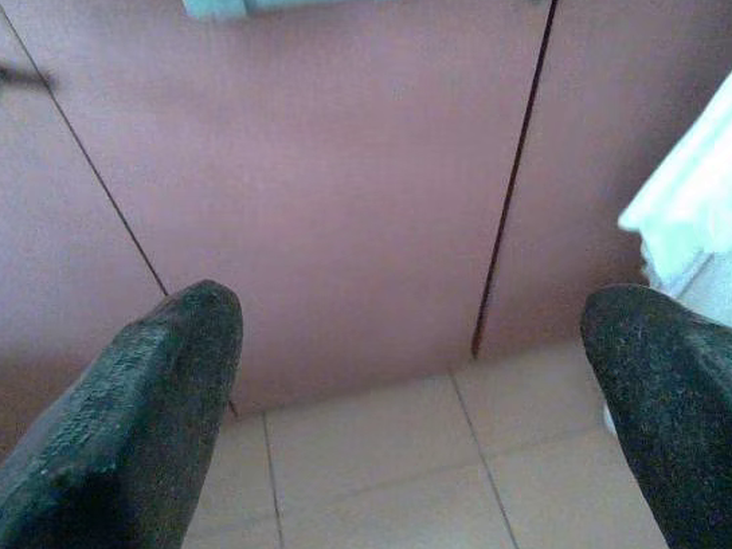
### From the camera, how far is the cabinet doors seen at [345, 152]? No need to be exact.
The cabinet doors seen at [345, 152] has a depth from the camera of 43 cm.

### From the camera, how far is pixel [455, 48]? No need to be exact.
Pixel [455, 48] has a depth from the camera of 37 cm.

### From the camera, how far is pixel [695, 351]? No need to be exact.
Pixel [695, 351] has a depth from the camera of 7 cm.

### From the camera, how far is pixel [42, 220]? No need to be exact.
Pixel [42, 220] has a depth from the camera of 42 cm.

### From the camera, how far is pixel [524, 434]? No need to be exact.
Pixel [524, 434] has a depth from the camera of 81 cm.

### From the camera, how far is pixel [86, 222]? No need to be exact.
Pixel [86, 222] has a depth from the camera of 42 cm.

